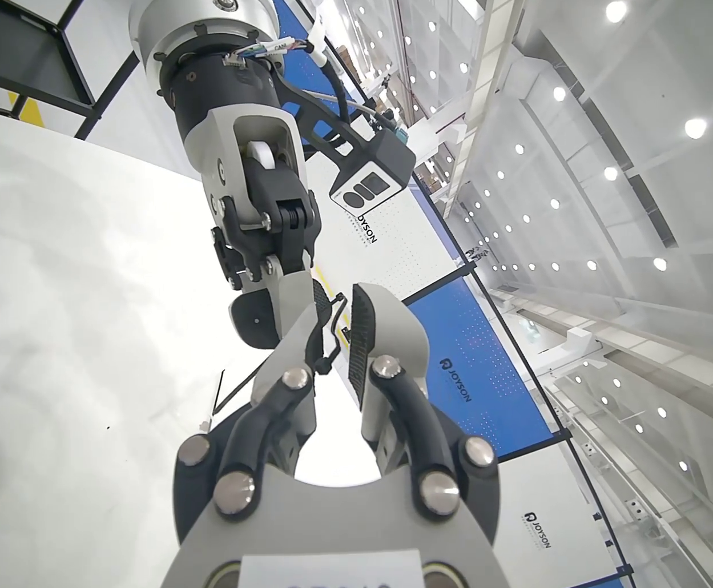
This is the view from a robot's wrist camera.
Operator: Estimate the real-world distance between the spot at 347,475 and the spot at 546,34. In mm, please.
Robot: Straight line: 4550 millimetres.
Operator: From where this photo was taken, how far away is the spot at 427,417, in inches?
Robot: Depth: 2.9 inches.
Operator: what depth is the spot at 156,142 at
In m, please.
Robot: It's roughly 1.437 metres from the lens.
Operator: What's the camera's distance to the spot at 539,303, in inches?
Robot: It's about 204.5 inches away.
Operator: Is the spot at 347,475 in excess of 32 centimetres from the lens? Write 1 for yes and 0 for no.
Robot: 1
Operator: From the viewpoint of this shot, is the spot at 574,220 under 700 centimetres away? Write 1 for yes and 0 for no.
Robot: 1
